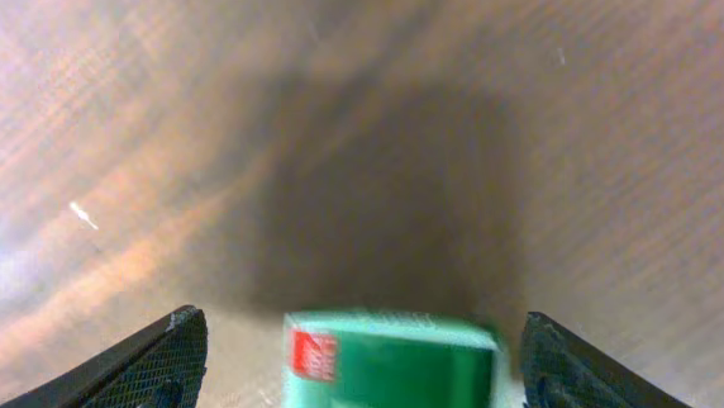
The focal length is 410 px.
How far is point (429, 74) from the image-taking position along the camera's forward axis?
0.427ft

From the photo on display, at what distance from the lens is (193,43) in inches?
5.92

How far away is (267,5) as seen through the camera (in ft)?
0.474

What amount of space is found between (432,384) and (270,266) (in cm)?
6.2

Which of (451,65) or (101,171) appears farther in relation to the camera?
(101,171)

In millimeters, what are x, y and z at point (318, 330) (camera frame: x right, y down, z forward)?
(-13, 39, 127)

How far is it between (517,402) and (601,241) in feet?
0.170

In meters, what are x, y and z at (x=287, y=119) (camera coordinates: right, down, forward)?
(-0.025, -0.029, 0.140)

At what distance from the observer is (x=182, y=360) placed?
85 mm

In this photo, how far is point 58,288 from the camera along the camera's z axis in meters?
0.155

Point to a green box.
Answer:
[387,366]

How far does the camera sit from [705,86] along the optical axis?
11.3 cm

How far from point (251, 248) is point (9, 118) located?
0.405 feet

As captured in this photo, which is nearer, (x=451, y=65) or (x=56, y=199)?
(x=451, y=65)

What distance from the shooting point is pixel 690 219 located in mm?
112

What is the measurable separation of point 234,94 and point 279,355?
0.298 ft

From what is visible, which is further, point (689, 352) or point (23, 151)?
point (23, 151)

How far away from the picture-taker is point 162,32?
154 mm
